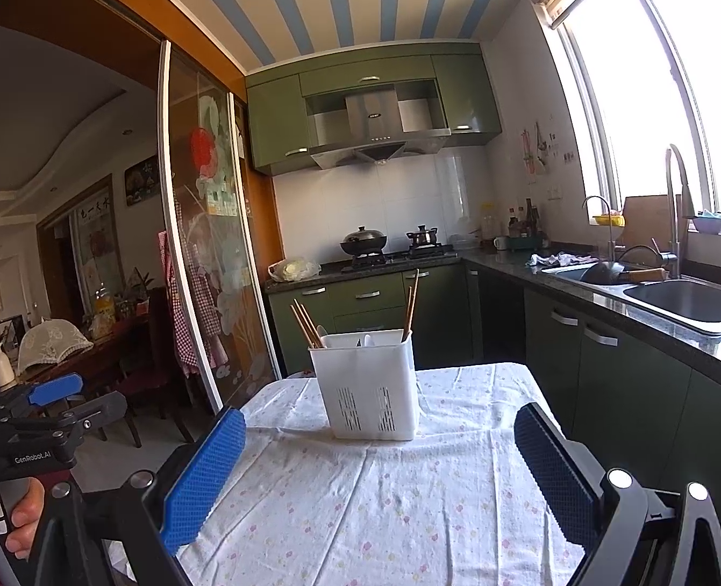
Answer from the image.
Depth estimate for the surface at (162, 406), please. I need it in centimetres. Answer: about 214.5 cm
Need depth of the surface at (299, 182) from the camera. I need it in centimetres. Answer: about 250.2 cm
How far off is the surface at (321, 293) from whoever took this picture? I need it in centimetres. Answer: about 207.8 cm
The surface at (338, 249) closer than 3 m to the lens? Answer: yep
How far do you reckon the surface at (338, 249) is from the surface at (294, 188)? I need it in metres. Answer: about 0.606 m
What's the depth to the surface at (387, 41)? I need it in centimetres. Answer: about 186.4 cm
